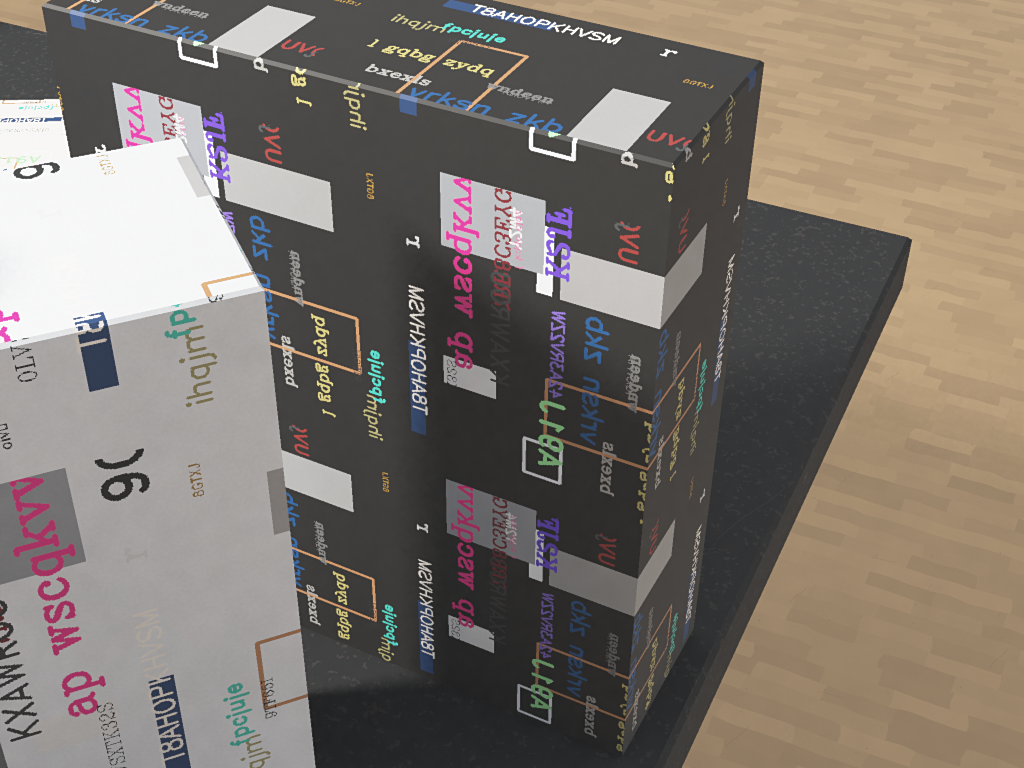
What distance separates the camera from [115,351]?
292mm

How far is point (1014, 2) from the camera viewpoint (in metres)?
2.41

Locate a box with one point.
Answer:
(466, 312)

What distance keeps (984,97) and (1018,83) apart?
0.07m

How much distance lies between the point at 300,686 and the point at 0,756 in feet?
0.43

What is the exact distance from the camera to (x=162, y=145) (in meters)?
0.34

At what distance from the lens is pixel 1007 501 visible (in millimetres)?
1482

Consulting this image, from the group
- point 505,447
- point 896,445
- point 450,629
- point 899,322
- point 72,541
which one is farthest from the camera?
point 899,322

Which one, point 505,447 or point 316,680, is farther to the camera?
point 316,680

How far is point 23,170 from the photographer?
0.33m

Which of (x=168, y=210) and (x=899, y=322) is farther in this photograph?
(x=899, y=322)

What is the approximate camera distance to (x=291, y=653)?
14.22 inches

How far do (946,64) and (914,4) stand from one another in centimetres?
21.0

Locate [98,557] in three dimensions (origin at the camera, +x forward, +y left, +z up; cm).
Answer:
(32.0, 8.7, -3.7)

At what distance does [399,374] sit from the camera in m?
0.40

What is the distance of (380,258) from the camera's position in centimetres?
38.1

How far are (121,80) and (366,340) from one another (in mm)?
91

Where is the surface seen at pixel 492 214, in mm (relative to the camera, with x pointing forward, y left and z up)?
(356, 5, 40)
